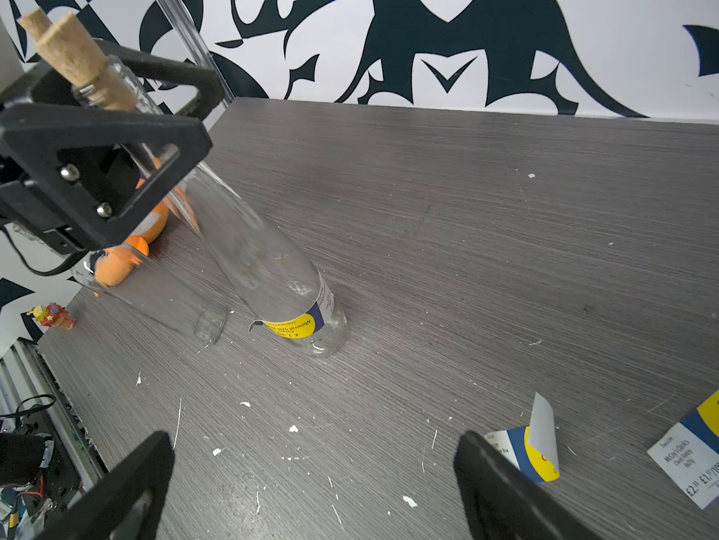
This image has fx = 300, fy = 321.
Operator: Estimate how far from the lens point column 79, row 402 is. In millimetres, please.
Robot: ~442 millimetres
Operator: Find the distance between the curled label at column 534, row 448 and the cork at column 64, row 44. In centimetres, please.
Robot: ~36.9 centimetres
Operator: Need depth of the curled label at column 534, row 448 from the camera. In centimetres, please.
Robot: ~26.2 centimetres
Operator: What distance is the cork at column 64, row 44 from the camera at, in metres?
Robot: ~0.106 metres
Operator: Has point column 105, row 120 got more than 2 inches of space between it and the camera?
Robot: yes
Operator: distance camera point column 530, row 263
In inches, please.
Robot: ~14.6 inches
